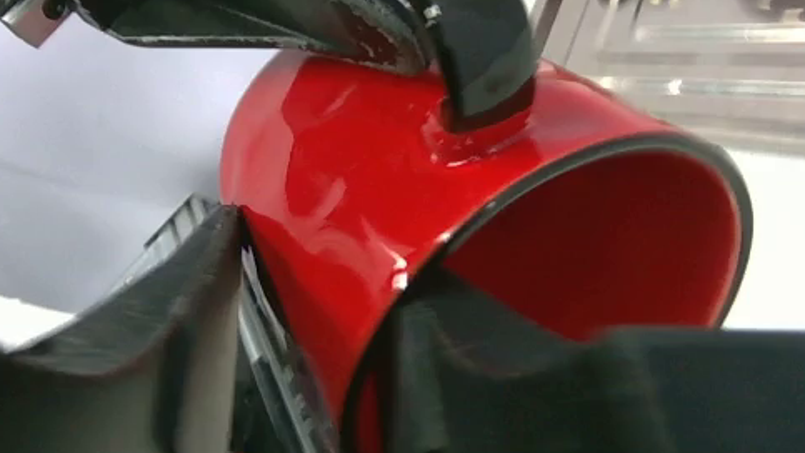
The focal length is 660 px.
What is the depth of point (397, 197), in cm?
10.4
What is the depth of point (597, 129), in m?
0.10
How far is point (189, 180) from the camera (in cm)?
77.2
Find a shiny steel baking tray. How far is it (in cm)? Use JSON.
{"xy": [740, 57], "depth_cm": 42.6}
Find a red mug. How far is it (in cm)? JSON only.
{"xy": [580, 210], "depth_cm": 14.7}
